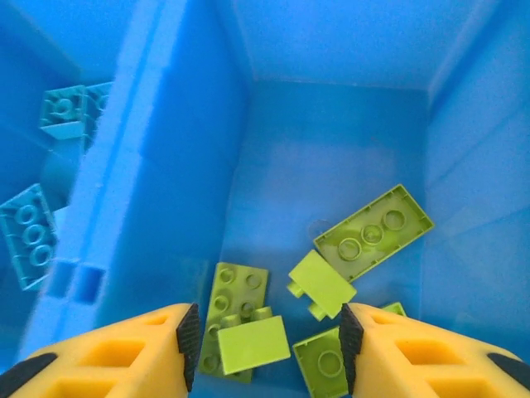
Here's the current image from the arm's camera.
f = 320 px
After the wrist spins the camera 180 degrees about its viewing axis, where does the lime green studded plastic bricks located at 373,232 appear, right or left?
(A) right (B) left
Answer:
(B)
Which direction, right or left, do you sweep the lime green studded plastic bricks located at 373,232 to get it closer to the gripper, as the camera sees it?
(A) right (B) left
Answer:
(B)
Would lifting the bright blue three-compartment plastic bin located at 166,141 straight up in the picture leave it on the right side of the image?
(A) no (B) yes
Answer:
(A)
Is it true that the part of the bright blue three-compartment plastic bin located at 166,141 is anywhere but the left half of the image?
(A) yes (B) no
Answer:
(B)
